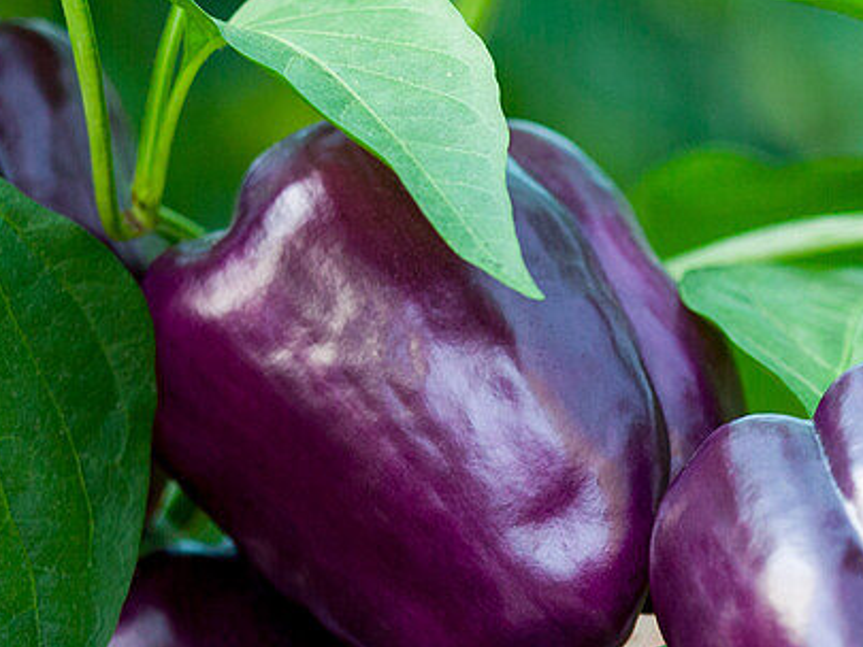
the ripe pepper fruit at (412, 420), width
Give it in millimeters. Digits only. 68
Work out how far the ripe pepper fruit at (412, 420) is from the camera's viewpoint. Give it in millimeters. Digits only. 357
